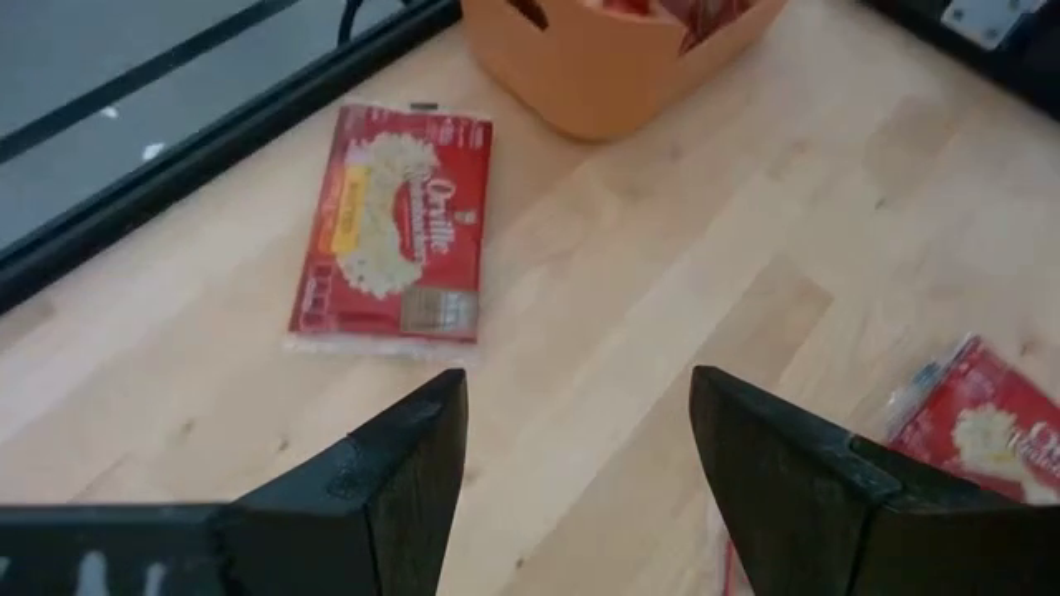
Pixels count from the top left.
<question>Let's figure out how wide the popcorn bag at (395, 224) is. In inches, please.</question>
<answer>Roughly 4.0 in</answer>
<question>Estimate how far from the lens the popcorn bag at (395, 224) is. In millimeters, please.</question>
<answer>Roughly 325 mm</answer>
